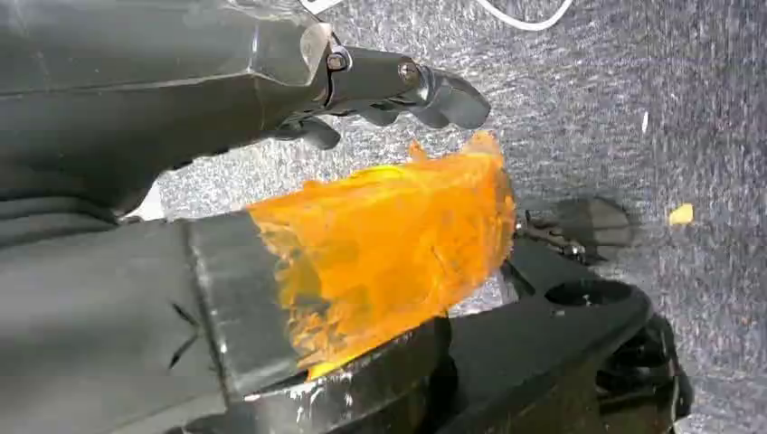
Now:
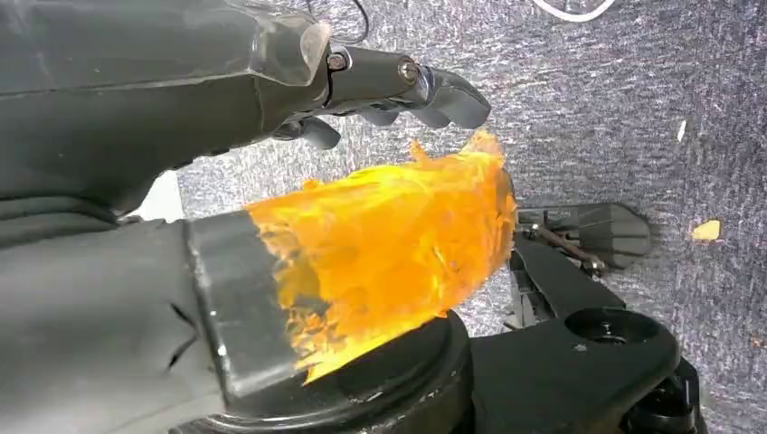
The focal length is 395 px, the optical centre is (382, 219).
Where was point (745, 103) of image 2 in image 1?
[699, 91]
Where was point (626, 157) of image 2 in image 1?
[597, 152]
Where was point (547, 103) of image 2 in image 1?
[518, 108]
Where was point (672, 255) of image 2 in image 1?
[652, 242]
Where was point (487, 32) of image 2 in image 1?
[454, 46]
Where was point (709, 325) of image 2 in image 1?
[697, 307]
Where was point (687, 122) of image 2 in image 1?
[649, 113]
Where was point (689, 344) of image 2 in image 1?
[681, 329]
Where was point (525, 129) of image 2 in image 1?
[499, 135]
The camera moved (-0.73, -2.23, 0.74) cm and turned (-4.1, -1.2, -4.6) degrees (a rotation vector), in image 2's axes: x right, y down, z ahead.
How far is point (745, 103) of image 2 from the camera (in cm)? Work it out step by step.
In image 1: (699, 91)
Lens distortion: small
With the camera's turn undone = (699, 91) rotated by (4.1, 1.2, 4.6) degrees = (732, 84)
Shift in y = 84 − 103 = -19 px
Pixels from centre = 84 − 219 = -135 px
Depth = (focal length × move down − pixels from centre × move ahead) / shift = (395 × (-2.23) − (-135) × 0.74) / (-19) = (-880.85 − (-99.9)) / (-19) = -780.95 / (-19) = 41.1 cm
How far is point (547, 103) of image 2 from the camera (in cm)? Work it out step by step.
In image 1: (518, 108)
Lens distortion: small
With the camera's turn undone = (518, 108) rotated by (4.1, 1.2, 4.6) degrees = (540, 88)
Shift in y = 88 − 103 = -15 px
Pixels from centre = 88 − 219 = -131 px
Depth = (focal length × move down − pixels from centre × move ahead) / shift = (395 × (-2.23) − (-131) × 0.74) / (-15) = (-880.85 − (-96.94)) / (-15) = -783.91 / (-15) = 52.3 cm
